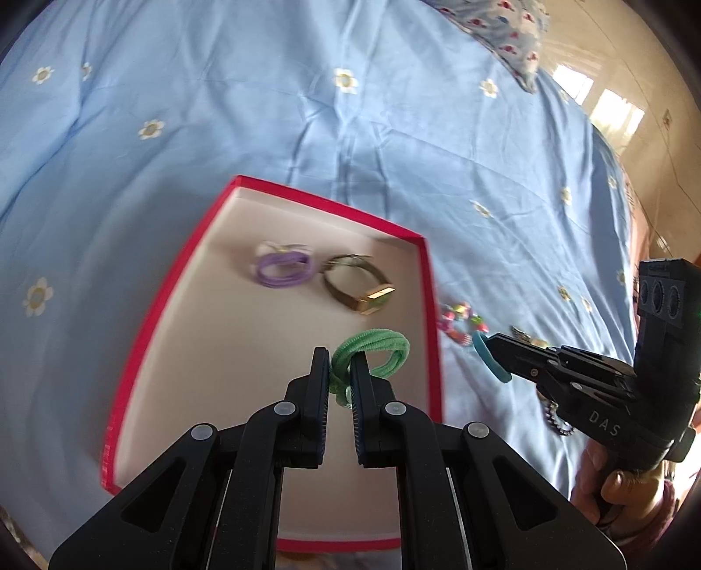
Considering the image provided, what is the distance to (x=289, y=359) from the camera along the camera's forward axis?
0.619 feet

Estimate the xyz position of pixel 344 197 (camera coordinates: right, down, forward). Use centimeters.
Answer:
(0.9, -12.4, 35.1)

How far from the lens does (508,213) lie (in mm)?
440

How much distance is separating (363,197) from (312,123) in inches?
6.16

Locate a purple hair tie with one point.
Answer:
(282, 267)

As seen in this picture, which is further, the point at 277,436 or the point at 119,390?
the point at 119,390

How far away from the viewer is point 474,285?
312 millimetres

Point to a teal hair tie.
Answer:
(490, 361)

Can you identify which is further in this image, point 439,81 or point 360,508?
point 439,81

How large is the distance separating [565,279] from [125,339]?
689 mm

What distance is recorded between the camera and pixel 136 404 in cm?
12.5

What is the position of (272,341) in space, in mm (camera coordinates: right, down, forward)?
(-48, 38, 193)

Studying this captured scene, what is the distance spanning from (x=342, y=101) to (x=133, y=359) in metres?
0.434

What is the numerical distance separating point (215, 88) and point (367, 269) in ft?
1.258

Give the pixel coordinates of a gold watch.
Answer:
(359, 285)

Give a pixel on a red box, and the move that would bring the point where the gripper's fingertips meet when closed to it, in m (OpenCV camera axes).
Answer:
(428, 307), offset (0.083, -0.018, 0.107)

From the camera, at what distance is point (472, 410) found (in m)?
0.203

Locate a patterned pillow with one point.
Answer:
(503,26)

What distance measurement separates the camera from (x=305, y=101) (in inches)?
13.88

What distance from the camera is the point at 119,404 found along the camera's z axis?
107 mm

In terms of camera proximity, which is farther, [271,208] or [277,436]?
[271,208]

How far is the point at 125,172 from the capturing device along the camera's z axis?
253 millimetres

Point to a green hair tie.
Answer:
(381, 345)
